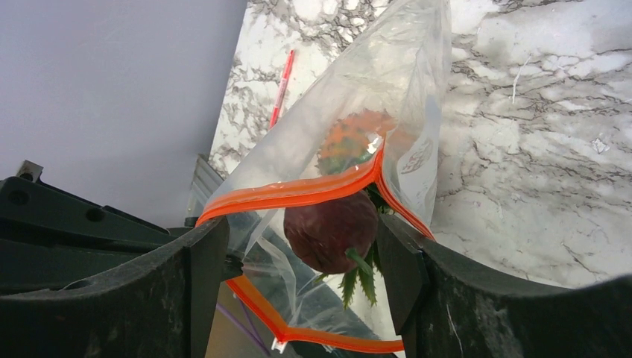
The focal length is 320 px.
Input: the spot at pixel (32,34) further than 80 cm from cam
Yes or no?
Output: no
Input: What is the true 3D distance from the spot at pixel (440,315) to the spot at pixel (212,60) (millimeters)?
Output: 704 mm
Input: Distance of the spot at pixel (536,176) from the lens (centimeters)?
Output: 26.8 cm
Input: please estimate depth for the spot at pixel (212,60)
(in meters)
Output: 0.671 m
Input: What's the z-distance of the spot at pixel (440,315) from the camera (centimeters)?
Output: 7.8 cm
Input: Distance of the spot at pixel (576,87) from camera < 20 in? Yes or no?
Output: yes
